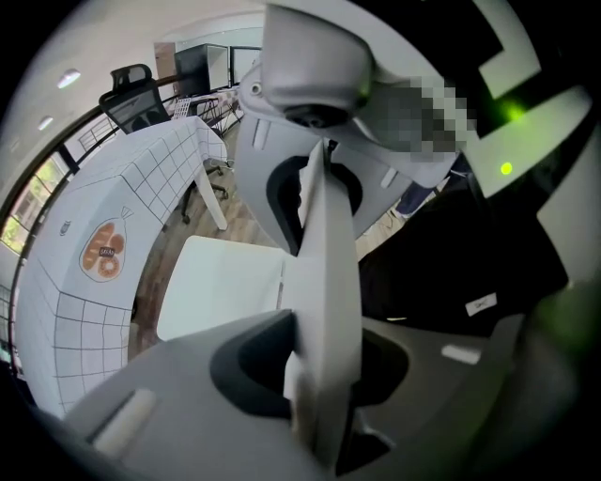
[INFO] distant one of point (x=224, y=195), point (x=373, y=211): Point (x=224, y=195)
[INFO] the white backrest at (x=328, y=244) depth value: 6.7cm
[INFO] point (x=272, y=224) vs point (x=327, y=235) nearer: Point (x=327, y=235)
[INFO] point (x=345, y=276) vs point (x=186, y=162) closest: Point (x=345, y=276)
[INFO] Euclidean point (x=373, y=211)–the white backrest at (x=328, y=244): 4.1cm
